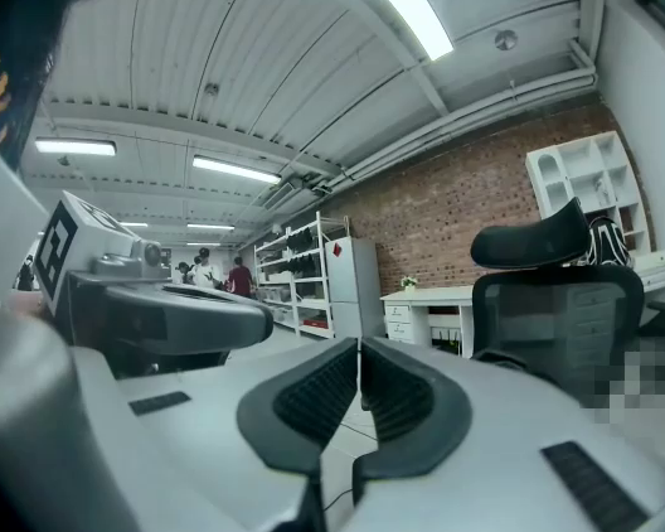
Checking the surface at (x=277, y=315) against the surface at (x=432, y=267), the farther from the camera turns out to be the surface at (x=277, y=315).
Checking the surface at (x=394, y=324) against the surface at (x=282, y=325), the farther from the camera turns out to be the surface at (x=282, y=325).
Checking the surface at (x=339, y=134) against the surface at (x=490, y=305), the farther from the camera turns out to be the surface at (x=339, y=134).
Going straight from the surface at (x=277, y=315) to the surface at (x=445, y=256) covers 3.32m.
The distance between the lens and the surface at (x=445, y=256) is 2.00m.
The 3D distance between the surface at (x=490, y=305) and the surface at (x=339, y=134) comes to 2.54m.
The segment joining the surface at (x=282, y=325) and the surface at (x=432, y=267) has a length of 3.30m.
